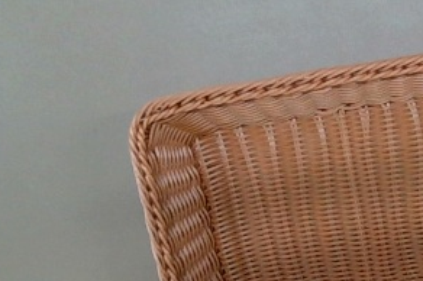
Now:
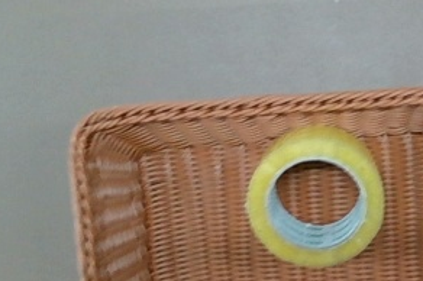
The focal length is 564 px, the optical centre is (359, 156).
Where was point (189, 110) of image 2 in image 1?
[243, 92]
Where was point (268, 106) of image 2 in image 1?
[323, 80]
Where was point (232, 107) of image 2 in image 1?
[287, 85]
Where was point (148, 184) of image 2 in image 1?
[205, 167]
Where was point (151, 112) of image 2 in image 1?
[206, 98]
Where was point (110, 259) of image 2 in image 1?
[181, 245]
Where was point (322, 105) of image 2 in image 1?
[377, 73]
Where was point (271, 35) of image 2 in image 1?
[311, 3]
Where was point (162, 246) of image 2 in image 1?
[226, 226]
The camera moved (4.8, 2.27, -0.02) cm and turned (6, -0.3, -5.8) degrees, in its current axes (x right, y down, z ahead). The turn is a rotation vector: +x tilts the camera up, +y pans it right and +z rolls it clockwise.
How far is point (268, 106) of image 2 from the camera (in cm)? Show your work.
Same point in image 1: (323, 80)
Lens distortion: small
Corrected for the turn = (323, 80) rotated by (-6, 0.3, 5.8) degrees = (331, 136)
Parallax in x = 331 - 268 = 63 px
Pixels from centre = 331 - 359 = -28 px
Depth = (focal length * move right - pixels from centre * move ahead) / parallax = (564 * 4.8 - (-28) * (-0.02)) / 63 = (2707.2 - 0.56) / 63 = 2706.64 / 63 = 43.0 cm
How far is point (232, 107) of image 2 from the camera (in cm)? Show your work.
Same point in image 1: (287, 85)
Lens distortion: small
Corrected for the turn = (287, 85) rotated by (-6, 0.3, 5.8) degrees = (295, 138)
Parallax in x = 295 - 232 = 63 px
Pixels from centre = 295 - 359 = -64 px
Depth = (focal length * move right - pixels from centre * move ahead) / parallax = (564 * 4.8 - (-64) * (-0.02)) / 63 = (2707.2 - 1.28) / 63 = 2705.92 / 63 = 43.0 cm
